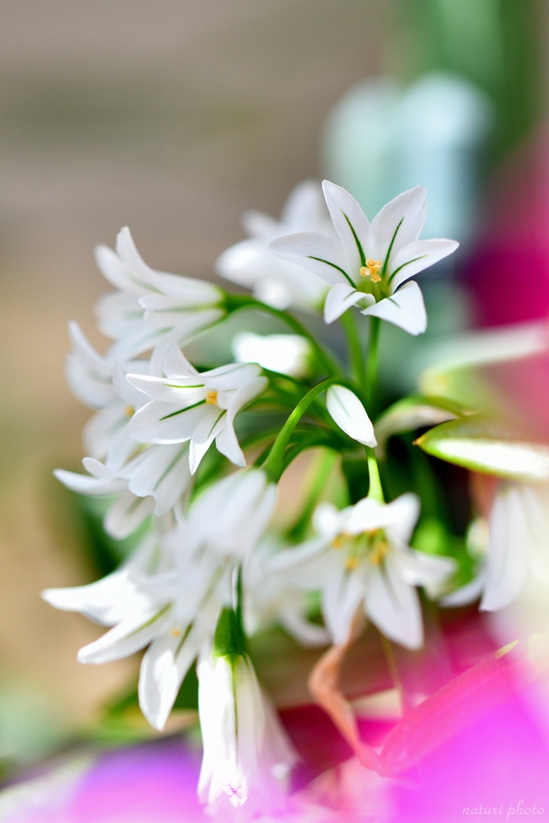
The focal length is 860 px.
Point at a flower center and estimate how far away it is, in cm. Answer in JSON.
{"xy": [362, 547], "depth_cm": 8.1}
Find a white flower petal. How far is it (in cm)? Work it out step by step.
Location: (172, 664)
Edges: (144, 714), (211, 598)
Size in pixels = √((211 − 144)² + (714 − 598)²) = 134 px
Actual size ≈ 1.3 cm
Distance = focal length × actual size ÷ size in pixels = 860 × 1.3 ÷ 134 = 8.3 cm
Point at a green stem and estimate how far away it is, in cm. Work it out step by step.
Location: (288, 321)
Edges: (227, 293), (341, 370)
Size in pixels = √((341 − 227)² + (370 − 293)²) = 138 px
Actual size ≈ 1.5 cm
Distance = focal length × actual size ÷ size in pixels = 860 × 1.5 ÷ 138 = 9.3 cm
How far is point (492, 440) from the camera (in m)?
0.08
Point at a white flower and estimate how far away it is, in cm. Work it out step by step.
Location: (174, 587)
Edges: (105, 661), (261, 472)
Size in pixels = √((261 − 105)² + (661 − 472)²) = 245 px
Actual size ≈ 2.3 cm
Distance = focal length × actual size ÷ size in pixels = 860 × 2.3 ÷ 245 = 8.1 cm
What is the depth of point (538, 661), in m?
0.08
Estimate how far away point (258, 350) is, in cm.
10.3
